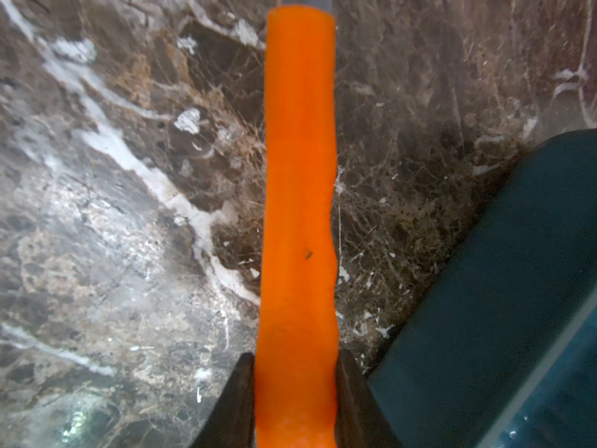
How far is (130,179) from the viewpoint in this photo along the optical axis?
101 millimetres

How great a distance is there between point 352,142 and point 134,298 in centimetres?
12.4

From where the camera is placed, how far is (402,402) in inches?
5.41

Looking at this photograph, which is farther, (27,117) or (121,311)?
(121,311)

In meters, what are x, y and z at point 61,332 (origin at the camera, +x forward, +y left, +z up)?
(0.108, 0.103, -0.044)

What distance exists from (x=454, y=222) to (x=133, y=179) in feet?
0.595

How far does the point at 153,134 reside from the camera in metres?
0.099

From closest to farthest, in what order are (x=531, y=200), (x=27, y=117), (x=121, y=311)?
(x=27, y=117), (x=121, y=311), (x=531, y=200)

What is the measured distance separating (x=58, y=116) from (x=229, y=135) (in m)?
0.059

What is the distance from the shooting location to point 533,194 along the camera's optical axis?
13.9 cm

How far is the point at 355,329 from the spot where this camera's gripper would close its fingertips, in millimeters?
78

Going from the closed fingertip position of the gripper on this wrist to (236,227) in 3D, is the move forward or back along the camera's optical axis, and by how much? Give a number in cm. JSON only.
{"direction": "forward", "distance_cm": 2.5}

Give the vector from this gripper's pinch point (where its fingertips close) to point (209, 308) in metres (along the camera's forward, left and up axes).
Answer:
(0.031, 0.045, 0.010)

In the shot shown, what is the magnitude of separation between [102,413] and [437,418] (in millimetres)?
162

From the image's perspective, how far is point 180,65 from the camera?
0.096 metres

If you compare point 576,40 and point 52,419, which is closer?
point 52,419

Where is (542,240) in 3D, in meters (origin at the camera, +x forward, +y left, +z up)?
(0.121, -0.117, -0.008)

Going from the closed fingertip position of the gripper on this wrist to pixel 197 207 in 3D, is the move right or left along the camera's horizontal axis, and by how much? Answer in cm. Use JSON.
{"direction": "left", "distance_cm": 4.5}

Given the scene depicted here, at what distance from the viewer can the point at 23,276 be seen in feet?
0.322

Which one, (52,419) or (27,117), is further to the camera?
(52,419)

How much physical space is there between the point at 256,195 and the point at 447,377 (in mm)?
125

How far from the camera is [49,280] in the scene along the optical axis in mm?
101

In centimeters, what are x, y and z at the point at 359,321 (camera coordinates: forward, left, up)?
(16.2, -3.9, -5.8)

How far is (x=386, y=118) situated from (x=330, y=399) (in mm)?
119

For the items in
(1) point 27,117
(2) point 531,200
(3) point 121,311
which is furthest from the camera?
(2) point 531,200

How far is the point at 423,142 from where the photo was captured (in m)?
0.141

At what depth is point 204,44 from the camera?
0.316ft
